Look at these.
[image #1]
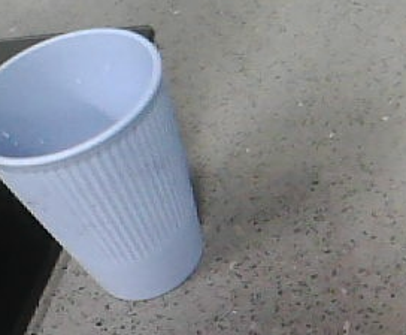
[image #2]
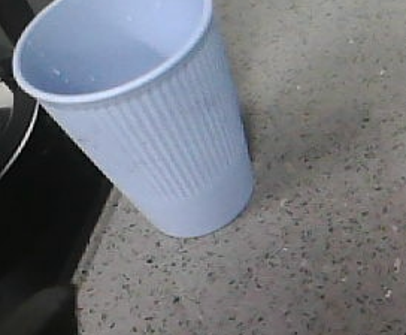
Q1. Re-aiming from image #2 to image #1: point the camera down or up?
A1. Up

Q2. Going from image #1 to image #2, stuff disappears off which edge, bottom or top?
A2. Top

